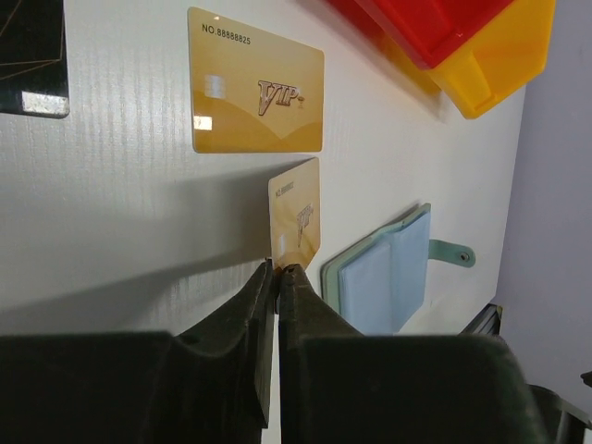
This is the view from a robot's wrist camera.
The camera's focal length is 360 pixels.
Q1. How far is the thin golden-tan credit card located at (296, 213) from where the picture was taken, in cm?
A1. 16.7

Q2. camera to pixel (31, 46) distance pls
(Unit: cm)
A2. 9.9

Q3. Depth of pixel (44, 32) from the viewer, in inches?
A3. 4.0

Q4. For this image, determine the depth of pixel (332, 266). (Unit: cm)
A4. 22.7

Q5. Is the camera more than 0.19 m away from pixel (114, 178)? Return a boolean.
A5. False

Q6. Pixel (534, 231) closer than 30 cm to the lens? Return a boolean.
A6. False

